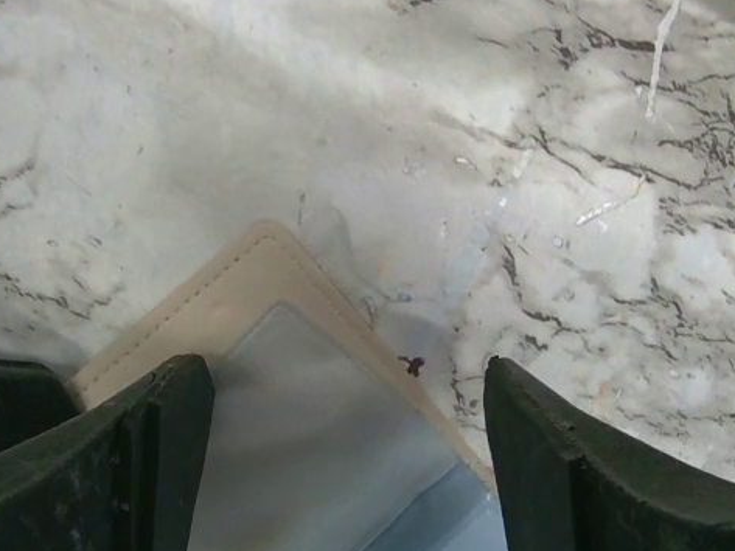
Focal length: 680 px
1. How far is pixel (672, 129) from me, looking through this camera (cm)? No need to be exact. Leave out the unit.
16
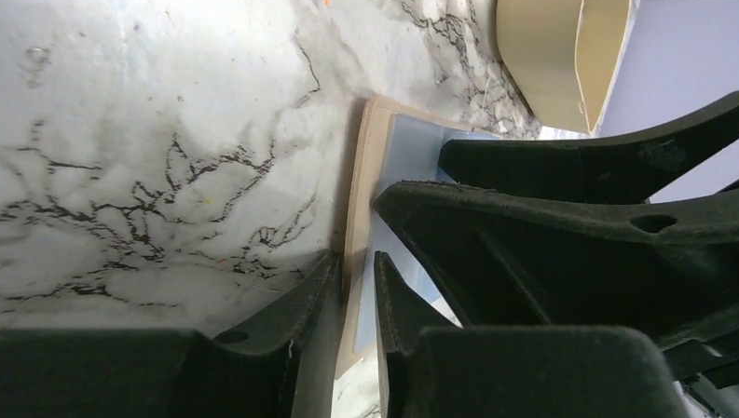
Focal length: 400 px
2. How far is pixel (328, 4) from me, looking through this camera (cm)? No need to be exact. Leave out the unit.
12
